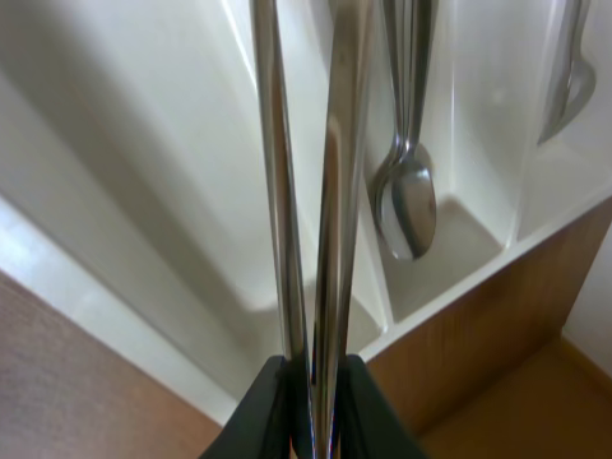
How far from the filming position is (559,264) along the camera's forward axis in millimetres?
495

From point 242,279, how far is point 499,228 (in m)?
0.174

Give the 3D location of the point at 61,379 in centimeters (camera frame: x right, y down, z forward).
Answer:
(-12.8, 7.9, 22.0)

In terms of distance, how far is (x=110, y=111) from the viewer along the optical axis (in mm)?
152

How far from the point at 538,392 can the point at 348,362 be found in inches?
29.44

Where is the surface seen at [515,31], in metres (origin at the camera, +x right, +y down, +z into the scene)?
(0.101, -0.096, 0.196)

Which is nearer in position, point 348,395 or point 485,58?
point 348,395

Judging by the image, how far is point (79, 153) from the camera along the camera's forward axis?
0.154 meters

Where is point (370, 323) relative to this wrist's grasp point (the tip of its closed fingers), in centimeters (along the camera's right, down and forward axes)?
(4.0, 2.7, 17.2)

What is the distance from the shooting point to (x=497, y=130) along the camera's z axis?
23.4cm

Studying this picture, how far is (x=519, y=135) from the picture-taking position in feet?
0.744

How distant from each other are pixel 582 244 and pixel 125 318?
534 millimetres

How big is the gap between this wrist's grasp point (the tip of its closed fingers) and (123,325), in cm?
8.6

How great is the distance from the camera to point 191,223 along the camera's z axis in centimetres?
19.8

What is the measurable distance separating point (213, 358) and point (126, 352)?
0.192ft

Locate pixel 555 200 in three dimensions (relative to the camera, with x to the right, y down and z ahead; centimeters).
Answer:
(18.0, -2.1, 29.1)

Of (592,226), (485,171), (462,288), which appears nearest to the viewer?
(485,171)

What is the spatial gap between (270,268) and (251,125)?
0.092m

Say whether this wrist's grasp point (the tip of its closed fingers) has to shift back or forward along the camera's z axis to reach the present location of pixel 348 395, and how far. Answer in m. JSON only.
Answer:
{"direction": "back", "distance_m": 0.022}

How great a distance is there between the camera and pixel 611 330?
608 mm

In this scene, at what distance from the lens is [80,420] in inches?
9.69

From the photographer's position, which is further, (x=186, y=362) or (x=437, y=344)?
(x=437, y=344)

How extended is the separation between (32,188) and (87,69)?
0.149 feet

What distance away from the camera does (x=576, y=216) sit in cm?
29.4

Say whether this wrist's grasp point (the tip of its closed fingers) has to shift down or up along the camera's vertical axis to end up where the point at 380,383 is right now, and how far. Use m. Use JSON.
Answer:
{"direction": "down", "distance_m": 0.131}

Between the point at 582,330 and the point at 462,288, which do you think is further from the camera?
the point at 582,330

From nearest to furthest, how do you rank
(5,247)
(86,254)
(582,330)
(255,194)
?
(5,247)
(86,254)
(255,194)
(582,330)
